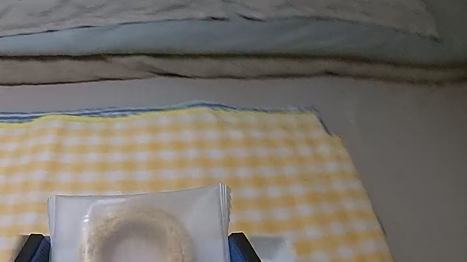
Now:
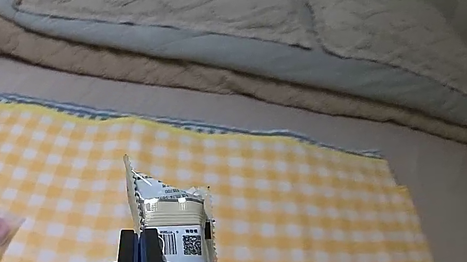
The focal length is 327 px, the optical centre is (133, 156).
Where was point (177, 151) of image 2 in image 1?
[88, 138]
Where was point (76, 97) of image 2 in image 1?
[10, 105]
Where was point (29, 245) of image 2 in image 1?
out of view
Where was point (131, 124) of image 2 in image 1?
[49, 121]
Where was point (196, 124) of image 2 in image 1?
[111, 111]
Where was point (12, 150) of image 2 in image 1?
out of view
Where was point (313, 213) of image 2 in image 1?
[220, 175]
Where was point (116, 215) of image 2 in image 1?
[32, 201]
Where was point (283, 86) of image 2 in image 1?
[203, 60]
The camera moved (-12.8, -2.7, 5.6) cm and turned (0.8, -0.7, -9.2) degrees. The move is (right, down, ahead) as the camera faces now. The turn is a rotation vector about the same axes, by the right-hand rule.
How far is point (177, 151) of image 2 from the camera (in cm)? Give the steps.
Same point in image 1: (88, 138)
Lens distortion: small
Without the rotation = (88, 138) rotated by (-0.8, 0.7, 9.2) degrees = (95, 136)
Parallax in x = 95 - 177 = -82 px
Pixels from centre = 95 - 133 = -38 px
Depth = (focal length * move right - pixels from centre * move ahead) / parallax = (327 * (-12.8) - (-38) * 5.6) / (-82) = (-4185.6 - (-212.8)) / (-82) = -3972.8 / (-82) = 48.4 cm
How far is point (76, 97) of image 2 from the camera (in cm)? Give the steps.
Same point in image 1: (10, 105)
Lens distortion: too large to triangulate
Estimated depth ≈ 61.9 cm
